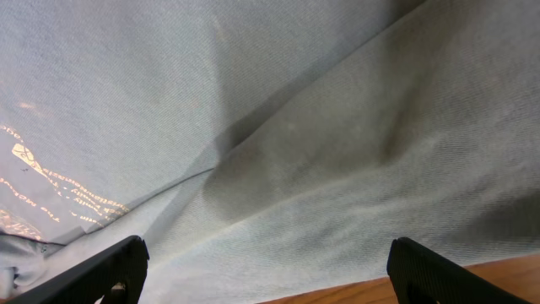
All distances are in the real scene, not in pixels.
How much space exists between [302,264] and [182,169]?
0.093 m

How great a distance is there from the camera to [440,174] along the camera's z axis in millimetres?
109

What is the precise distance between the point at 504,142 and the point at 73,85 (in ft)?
0.621

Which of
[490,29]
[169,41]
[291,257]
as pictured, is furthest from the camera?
[291,257]

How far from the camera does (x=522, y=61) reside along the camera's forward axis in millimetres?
81

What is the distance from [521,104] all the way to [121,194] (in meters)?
0.207

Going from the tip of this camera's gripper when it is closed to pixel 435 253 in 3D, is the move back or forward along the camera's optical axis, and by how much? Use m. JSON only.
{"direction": "back", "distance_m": 0.018}

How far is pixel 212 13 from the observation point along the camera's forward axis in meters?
0.099

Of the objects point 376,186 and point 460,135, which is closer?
point 460,135

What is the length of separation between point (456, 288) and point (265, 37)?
9.2 centimetres

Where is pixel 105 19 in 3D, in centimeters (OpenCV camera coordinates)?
(-6.7, -5.4, 11.2)

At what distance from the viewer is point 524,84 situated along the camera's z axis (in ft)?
0.276

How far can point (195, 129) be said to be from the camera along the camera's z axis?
13.2 centimetres

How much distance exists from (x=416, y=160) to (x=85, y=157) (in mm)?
184

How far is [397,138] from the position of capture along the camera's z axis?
10.5 cm

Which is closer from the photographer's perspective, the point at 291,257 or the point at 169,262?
the point at 291,257

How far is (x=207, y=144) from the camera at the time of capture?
13.5cm

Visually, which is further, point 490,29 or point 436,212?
point 436,212

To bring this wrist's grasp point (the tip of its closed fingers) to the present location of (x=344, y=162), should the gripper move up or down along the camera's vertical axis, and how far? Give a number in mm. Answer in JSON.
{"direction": "up", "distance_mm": 30}

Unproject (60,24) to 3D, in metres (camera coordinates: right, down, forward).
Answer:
(-0.091, -0.056, 0.119)

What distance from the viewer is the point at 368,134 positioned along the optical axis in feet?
0.355

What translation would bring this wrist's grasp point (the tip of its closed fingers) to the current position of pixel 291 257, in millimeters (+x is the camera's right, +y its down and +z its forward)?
(15, 30, 73)

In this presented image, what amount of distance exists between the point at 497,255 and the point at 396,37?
11.1 centimetres

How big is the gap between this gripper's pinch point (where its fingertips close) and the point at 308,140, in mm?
49

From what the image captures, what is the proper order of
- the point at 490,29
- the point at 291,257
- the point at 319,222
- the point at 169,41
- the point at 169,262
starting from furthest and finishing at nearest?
the point at 169,262 > the point at 291,257 > the point at 319,222 > the point at 169,41 > the point at 490,29

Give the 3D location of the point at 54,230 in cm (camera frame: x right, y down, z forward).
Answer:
(-19.3, 7.2, 24.6)

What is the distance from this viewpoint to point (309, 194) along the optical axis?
0.135m
